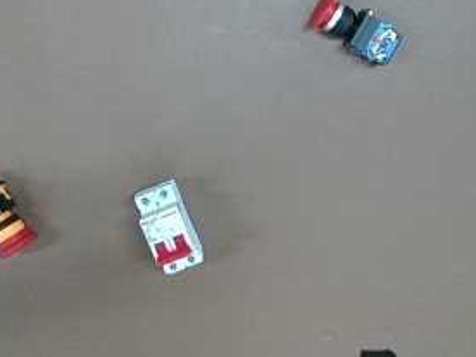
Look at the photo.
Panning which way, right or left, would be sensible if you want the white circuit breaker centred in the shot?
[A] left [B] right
A
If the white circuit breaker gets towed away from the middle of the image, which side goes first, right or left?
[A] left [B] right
A
